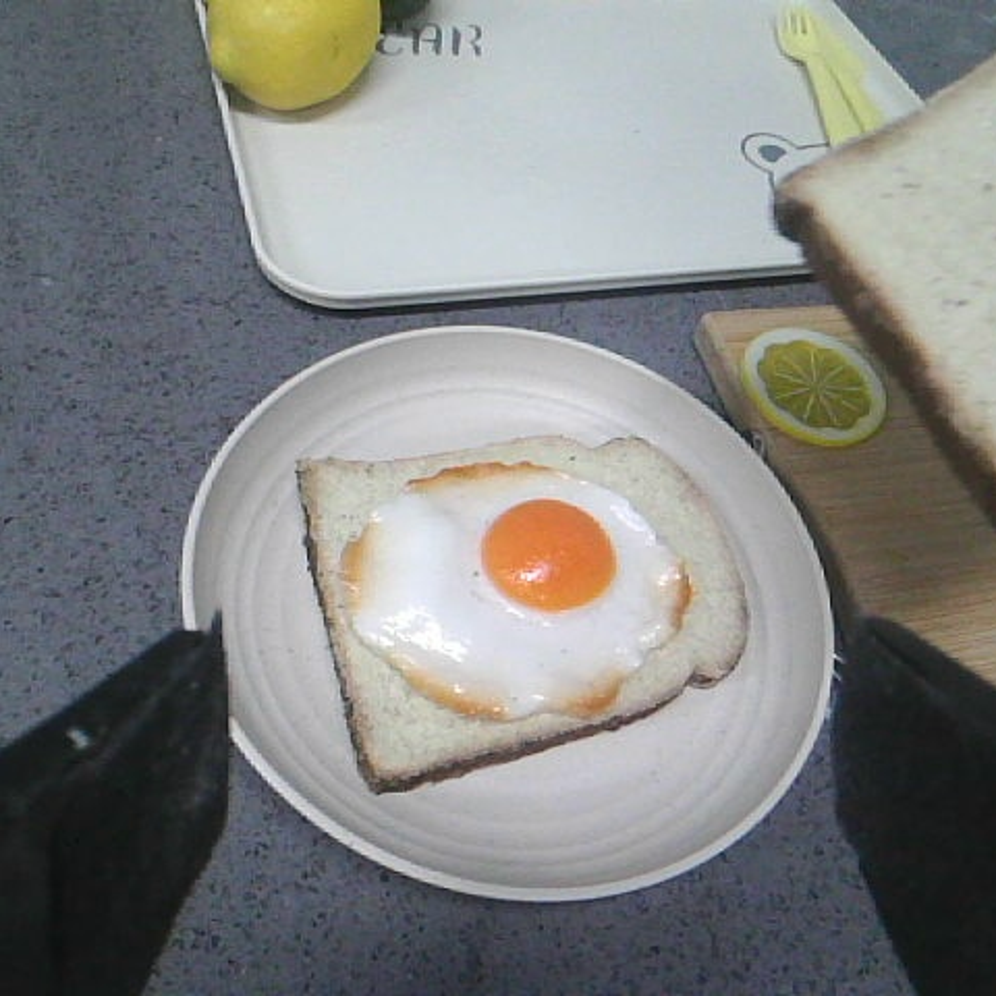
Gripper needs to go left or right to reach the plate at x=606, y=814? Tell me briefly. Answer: Should be right.
